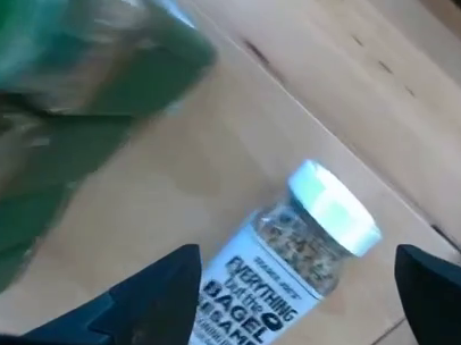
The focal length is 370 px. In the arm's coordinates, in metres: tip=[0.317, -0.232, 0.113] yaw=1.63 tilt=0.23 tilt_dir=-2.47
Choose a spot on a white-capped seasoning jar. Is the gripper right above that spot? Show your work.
White-capped seasoning jar: pixel (271, 275)
Where the gripper would land: (304, 226)
Error right in the picture: about -0.012 m
Error up in the picture: about -0.019 m
Picture right, in the arm's axes = (cos(yaw), sin(yaw)) = (cos(1.63), sin(1.63)) = (-0.059, 0.998)
Picture up, in the arm's axes = (-sin(yaw), cos(yaw)) = (-0.998, -0.059)
Move = error right * picture right + error up * picture up = -0.012 * (-0.059, 0.998) + (-0.019) * (-0.998, -0.059) = (0.020, -0.011) m
New position = tip + move = (0.317, -0.232) + (0.020, -0.011) = (0.337, -0.243) m
Distance to move = sqrt(0.020^2 + (-0.011)^2) = 0.023 m
Lined up (within 0.02 m)? 0.023 >= 0.02, so no
